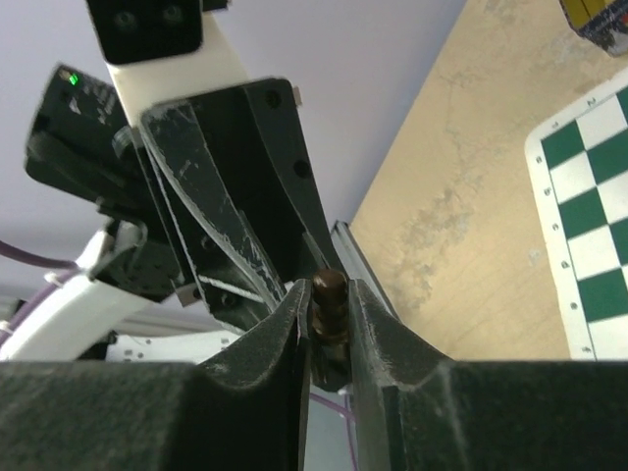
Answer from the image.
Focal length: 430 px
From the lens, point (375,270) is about 63.6cm away.
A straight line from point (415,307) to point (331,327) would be 41.1cm long.
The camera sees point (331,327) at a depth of 14.5cm.
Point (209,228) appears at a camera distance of 16.9cm.
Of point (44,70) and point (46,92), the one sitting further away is point (44,70).
